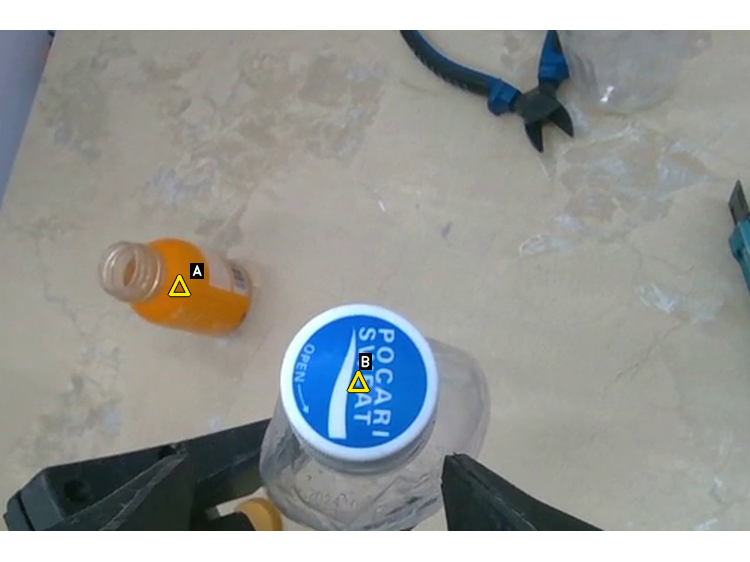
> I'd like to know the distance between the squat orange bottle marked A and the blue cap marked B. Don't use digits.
Thirteen inches.
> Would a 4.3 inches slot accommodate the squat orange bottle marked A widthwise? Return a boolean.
True
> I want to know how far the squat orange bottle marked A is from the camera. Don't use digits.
Seventeen inches.
